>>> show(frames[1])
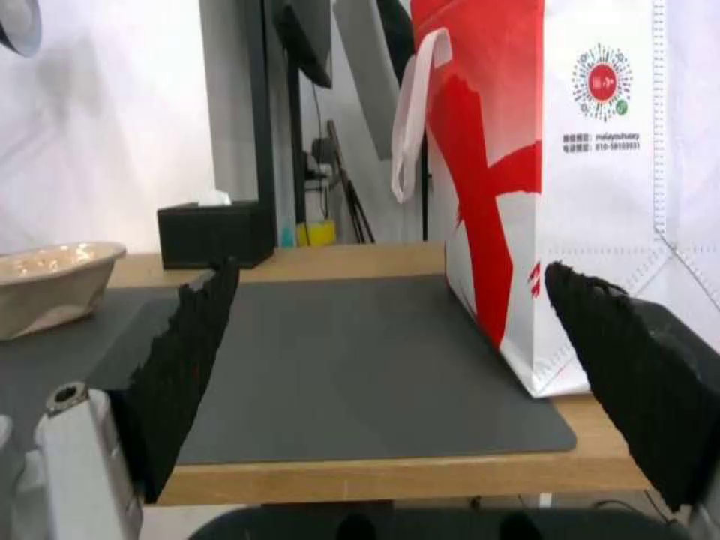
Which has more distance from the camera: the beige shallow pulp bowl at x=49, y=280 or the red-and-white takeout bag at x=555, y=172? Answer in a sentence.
The beige shallow pulp bowl lies farther out.
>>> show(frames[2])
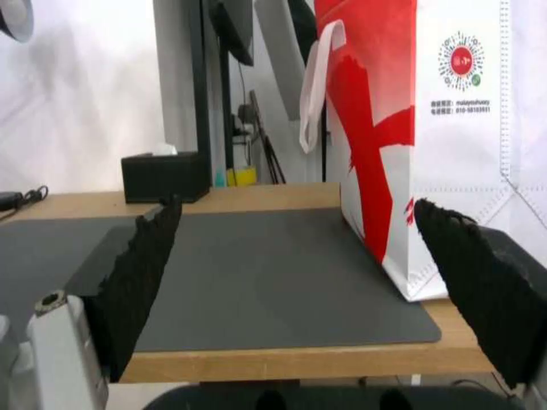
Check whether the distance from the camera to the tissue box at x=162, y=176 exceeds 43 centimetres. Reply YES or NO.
YES.
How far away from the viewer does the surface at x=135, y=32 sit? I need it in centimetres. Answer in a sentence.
It's about 83 centimetres away.
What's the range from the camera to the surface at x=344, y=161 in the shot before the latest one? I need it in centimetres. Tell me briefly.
Roughly 287 centimetres.
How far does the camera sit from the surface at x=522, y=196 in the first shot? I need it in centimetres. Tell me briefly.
Roughly 29 centimetres from the viewpoint.
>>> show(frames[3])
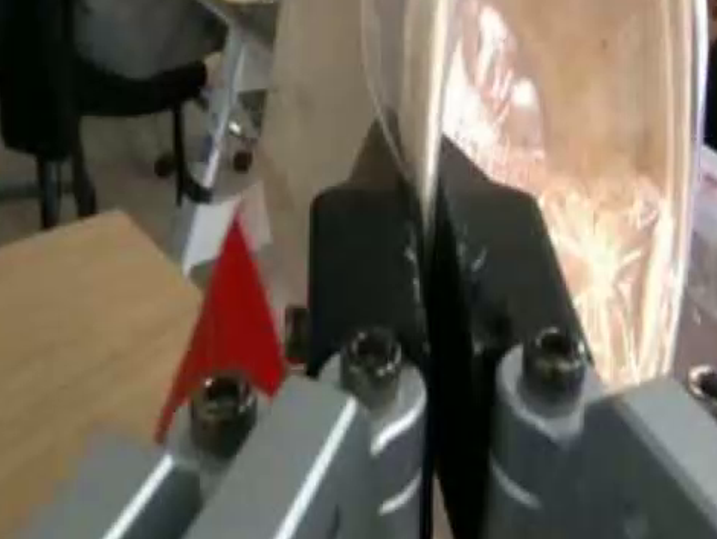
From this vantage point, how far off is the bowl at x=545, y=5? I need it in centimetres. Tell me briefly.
Around 20 centimetres.
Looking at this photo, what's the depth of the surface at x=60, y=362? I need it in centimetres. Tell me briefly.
57 centimetres or so.
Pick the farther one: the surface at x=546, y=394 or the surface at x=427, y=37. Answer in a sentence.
The surface at x=427, y=37 is deeper.
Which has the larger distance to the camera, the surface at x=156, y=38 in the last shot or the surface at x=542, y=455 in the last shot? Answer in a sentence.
The surface at x=156, y=38 in the last shot is deeper.
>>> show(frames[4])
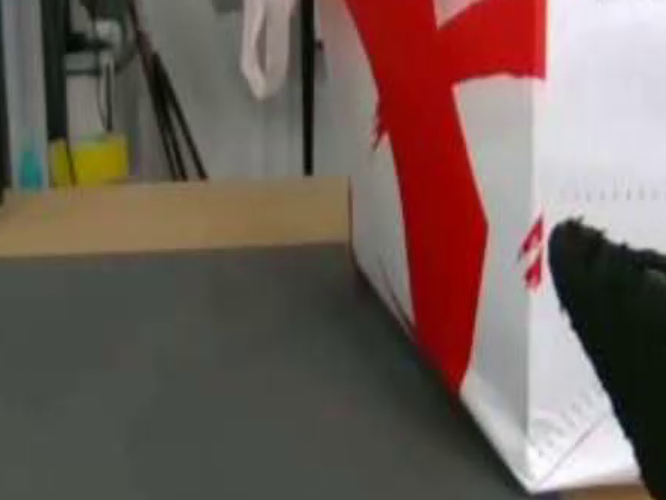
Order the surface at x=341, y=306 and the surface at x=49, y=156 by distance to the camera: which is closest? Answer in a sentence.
The surface at x=341, y=306 is closer to the camera.
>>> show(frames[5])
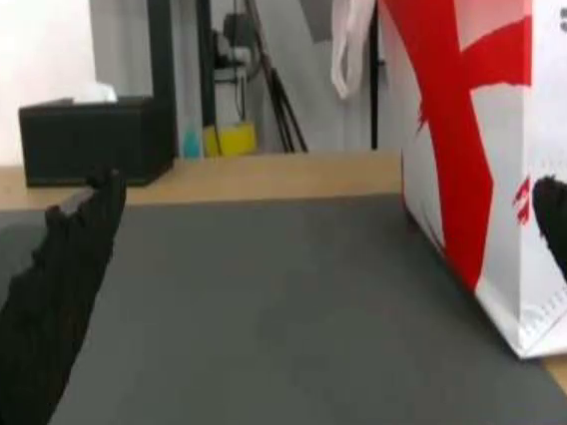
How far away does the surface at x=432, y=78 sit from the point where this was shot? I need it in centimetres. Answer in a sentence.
The camera is 34 centimetres from the surface at x=432, y=78.
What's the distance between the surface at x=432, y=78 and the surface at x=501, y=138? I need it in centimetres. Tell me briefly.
~6 centimetres
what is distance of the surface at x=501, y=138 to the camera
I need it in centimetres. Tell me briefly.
Depth: 30 centimetres.
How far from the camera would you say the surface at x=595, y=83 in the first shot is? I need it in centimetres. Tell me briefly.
Somewhere near 28 centimetres.
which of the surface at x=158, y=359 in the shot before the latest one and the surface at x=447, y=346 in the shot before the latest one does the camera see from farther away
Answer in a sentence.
The surface at x=158, y=359 in the shot before the latest one, it's more distant.
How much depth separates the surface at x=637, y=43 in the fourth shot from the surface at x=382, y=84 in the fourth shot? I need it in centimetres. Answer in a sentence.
It's 6 centimetres deeper.
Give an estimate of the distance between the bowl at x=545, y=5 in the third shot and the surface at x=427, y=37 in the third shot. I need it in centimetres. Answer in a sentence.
My estimate is 9 centimetres.
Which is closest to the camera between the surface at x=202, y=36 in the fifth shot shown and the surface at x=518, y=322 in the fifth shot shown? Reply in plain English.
Looks like the surface at x=518, y=322 in the fifth shot shown.
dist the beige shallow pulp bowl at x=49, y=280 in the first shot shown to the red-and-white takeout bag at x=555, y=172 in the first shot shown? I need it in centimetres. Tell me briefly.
Somewhere around 56 centimetres.
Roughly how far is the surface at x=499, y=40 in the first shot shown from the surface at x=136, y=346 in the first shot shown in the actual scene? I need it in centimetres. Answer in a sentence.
That's roughly 31 centimetres.
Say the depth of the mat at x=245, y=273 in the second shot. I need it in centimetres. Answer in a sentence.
I'd estimate 38 centimetres.
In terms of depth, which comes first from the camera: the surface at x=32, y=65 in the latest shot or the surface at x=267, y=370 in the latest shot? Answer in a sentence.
The surface at x=267, y=370 in the latest shot is closer to the camera.
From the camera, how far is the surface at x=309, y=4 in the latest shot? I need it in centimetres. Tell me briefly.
Roughly 207 centimetres.
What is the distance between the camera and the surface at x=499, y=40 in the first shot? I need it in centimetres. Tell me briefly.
Roughly 30 centimetres from the viewpoint.
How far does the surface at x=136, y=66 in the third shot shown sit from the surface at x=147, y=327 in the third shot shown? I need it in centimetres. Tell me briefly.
Straight line: 118 centimetres.
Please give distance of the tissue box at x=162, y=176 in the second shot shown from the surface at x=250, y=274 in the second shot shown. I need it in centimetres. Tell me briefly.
Somewhere around 44 centimetres.
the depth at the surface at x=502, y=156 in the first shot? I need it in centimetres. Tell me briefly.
Approximately 31 centimetres.
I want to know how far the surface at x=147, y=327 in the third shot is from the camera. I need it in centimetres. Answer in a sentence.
Its depth is about 64 centimetres.
